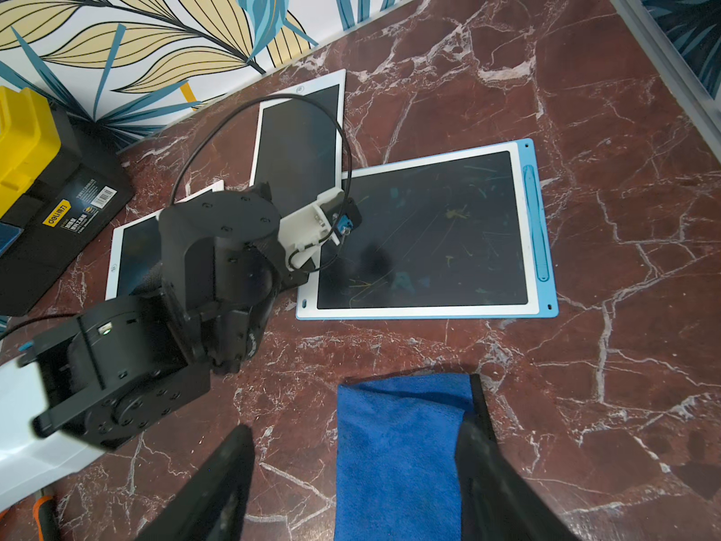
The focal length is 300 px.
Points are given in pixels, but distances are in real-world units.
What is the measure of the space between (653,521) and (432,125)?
41.3 centimetres

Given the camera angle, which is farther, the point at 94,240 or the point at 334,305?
the point at 94,240

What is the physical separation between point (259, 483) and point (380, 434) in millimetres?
163

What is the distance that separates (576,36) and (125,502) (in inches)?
31.22

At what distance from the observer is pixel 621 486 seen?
0.838 ft

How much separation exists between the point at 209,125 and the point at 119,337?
477mm

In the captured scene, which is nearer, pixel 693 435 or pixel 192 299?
pixel 192 299

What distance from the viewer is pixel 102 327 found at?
193mm

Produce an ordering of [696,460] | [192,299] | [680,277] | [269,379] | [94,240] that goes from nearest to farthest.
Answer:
[192,299]
[696,460]
[680,277]
[269,379]
[94,240]

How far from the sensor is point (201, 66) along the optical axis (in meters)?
0.535

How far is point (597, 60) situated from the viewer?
35.1cm

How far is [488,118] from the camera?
376 mm

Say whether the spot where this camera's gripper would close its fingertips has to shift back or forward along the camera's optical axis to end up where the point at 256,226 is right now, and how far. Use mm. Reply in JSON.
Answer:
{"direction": "forward", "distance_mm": 103}

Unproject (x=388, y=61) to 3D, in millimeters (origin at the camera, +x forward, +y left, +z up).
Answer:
(452, -42, 292)

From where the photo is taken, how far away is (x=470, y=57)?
407 mm

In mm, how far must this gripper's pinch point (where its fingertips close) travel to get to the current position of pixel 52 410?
182

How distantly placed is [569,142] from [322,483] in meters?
0.438

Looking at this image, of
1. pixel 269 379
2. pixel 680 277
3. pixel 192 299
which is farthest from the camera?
pixel 269 379

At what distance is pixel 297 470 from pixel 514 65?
523 millimetres

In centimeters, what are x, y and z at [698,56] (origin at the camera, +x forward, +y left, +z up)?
(34.9, -38.0, 22.4)

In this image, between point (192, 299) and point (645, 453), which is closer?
point (192, 299)

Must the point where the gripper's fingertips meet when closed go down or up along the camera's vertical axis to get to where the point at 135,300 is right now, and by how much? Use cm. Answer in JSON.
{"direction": "up", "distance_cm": 3.0}

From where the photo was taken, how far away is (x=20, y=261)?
507 millimetres

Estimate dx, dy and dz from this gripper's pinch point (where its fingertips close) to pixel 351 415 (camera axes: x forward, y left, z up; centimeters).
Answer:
(22.2, 0.8, -9.2)

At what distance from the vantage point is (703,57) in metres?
0.345

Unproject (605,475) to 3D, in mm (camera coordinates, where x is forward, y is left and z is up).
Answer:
(260, -204, -159)

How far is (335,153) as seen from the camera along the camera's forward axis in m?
0.436
